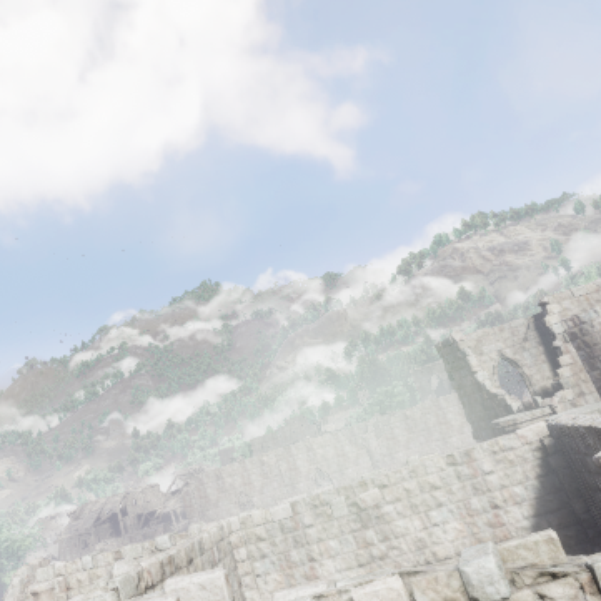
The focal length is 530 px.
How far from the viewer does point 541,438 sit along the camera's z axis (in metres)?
14.9

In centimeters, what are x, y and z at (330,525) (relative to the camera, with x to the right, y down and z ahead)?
(69, 616, 1510)

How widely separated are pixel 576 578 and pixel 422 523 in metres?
9.56

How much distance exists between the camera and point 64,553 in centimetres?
6303

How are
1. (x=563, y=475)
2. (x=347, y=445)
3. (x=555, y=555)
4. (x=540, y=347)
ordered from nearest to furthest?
(x=555, y=555)
(x=563, y=475)
(x=540, y=347)
(x=347, y=445)

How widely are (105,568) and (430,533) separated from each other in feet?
30.8

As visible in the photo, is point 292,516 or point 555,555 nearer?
point 555,555

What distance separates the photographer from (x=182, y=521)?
74.4m

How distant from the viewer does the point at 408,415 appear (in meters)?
52.1

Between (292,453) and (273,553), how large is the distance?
1567 inches

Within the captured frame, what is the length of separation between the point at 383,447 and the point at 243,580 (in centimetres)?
3896

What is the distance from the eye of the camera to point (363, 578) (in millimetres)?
6369

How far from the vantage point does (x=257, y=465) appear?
179ft

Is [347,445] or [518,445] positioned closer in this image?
[518,445]

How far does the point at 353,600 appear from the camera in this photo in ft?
19.2

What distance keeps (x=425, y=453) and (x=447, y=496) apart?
38112 mm

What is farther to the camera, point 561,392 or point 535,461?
point 561,392

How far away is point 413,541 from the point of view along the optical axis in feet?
48.4

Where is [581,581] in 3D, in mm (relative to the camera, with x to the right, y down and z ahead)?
(2712, 2770, 5770)

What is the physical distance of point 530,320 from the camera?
29872 millimetres

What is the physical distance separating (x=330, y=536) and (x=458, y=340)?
14116mm

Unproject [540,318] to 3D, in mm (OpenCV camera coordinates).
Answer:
(12130, 921, 29400)

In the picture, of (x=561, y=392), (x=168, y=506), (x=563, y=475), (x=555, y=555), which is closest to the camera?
(x=555, y=555)
